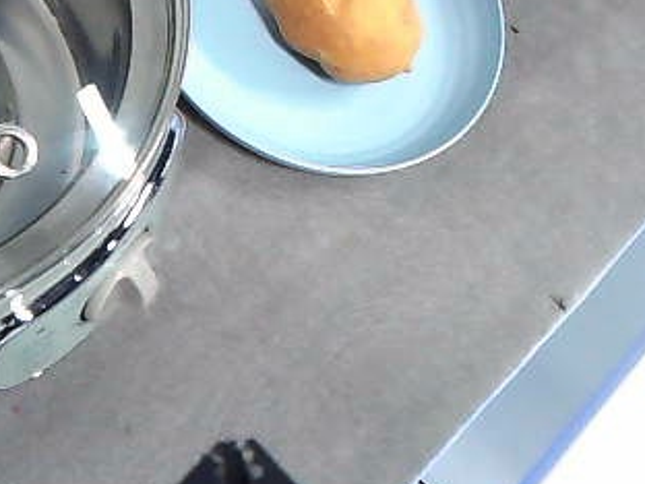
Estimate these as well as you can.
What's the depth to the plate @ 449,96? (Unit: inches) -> About 20.1 inches.
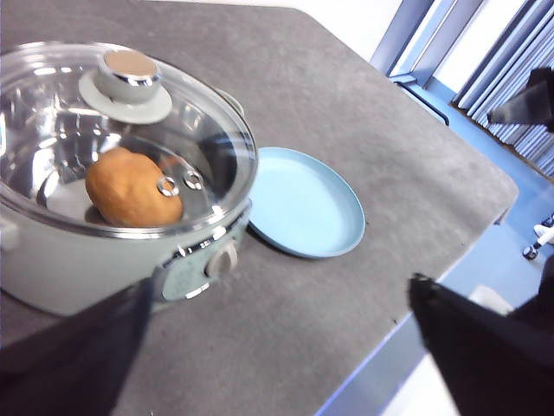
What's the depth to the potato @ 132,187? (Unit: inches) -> About 13.2 inches.
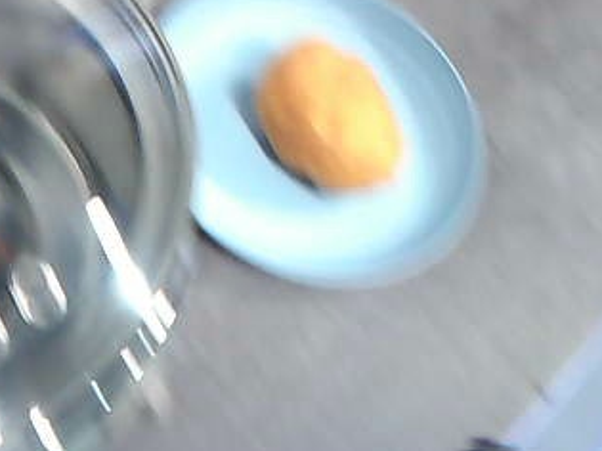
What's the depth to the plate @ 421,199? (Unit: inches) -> About 20.2 inches.
